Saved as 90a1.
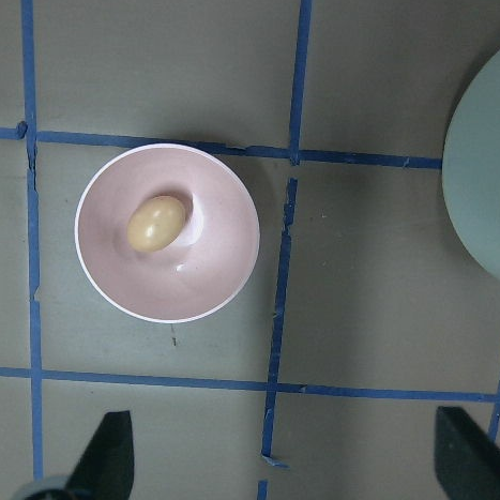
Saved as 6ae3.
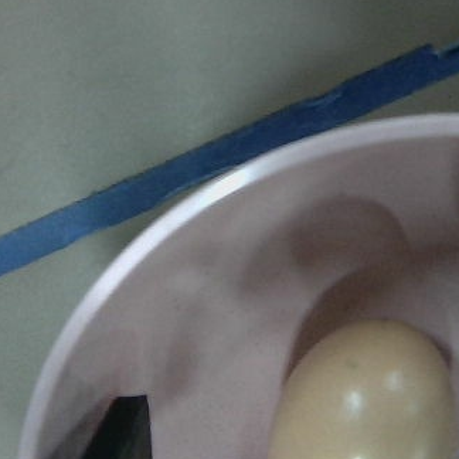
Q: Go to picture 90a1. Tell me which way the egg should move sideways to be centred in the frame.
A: right
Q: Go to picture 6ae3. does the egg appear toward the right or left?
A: right
